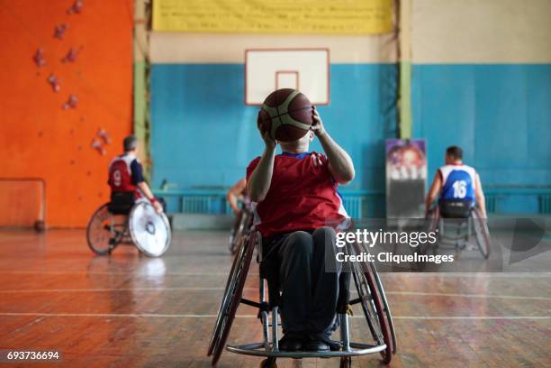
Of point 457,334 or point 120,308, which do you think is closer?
point 457,334

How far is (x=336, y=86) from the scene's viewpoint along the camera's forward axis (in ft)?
41.7

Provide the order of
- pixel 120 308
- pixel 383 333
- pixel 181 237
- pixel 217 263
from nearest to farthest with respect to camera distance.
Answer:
pixel 383 333 → pixel 120 308 → pixel 217 263 → pixel 181 237

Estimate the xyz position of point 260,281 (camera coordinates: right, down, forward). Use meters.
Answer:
(-0.06, 0.42, 3.32)

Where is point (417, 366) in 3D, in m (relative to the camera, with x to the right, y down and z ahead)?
(0.60, 0.77, 3.29)

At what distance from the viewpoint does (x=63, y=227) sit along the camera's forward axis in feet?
42.4

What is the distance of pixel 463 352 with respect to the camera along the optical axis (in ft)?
11.7

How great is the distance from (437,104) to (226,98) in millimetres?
3438

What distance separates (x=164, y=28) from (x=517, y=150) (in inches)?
240

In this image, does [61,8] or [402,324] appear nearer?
[402,324]

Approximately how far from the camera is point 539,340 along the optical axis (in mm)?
3834

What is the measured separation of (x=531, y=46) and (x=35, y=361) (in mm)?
10995

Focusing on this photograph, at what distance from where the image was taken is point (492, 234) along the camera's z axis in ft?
36.0

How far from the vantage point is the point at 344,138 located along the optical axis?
1274cm

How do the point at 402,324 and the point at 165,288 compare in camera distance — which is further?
the point at 165,288

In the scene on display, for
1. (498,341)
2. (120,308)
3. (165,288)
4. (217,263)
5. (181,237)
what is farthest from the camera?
(181,237)

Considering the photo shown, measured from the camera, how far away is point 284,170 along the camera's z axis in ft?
10.3

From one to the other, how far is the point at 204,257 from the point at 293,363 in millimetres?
4976

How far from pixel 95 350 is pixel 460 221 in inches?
219

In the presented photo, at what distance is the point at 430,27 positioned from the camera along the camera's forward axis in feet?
41.5

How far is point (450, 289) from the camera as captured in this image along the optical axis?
5.84m

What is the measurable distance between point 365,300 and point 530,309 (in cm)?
205

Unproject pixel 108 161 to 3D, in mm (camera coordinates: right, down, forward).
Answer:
(-2769, -366, 12891)
